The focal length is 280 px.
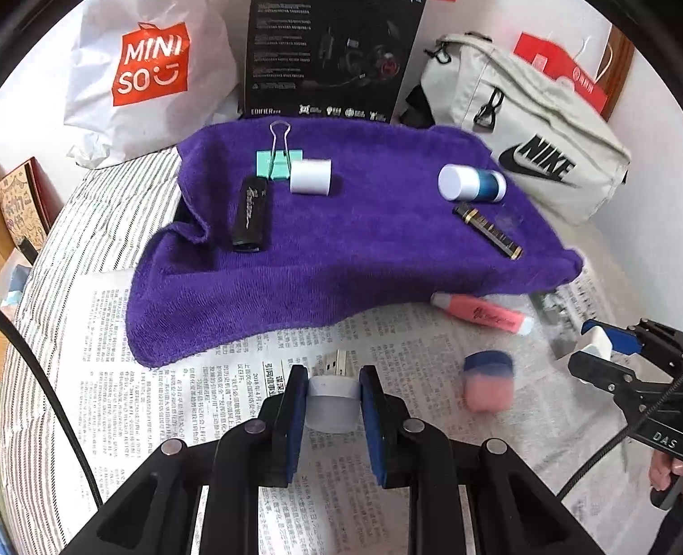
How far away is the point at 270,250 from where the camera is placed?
0.597ft

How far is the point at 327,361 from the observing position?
147 millimetres

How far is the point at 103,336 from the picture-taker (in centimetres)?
12.4

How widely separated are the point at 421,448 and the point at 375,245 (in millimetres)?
152

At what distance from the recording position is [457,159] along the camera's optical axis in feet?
1.006

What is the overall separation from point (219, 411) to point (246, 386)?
2.1 cm

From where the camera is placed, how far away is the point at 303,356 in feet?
0.481

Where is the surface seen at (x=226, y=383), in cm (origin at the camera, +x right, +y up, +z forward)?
(-6.1, -5.5, 12.9)

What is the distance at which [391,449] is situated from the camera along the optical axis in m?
0.068

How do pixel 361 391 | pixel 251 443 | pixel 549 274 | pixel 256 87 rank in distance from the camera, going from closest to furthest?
pixel 251 443, pixel 361 391, pixel 549 274, pixel 256 87

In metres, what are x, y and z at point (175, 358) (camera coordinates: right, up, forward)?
(-0.092, -0.043, 0.128)

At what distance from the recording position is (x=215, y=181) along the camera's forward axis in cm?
20.2

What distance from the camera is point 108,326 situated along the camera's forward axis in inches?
5.07

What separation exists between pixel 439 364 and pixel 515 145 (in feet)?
1.070

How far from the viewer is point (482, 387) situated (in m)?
0.135

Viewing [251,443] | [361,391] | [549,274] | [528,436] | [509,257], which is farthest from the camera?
[509,257]

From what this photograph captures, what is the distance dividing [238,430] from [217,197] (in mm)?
179

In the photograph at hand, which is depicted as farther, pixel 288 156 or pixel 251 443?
pixel 288 156

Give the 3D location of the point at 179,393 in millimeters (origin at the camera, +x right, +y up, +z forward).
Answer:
(-87, -60, 119)

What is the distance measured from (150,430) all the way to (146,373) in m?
0.033

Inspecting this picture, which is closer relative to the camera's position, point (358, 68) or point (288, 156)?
point (288, 156)

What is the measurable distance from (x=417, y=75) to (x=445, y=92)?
97 millimetres

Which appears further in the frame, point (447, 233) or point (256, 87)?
point (256, 87)
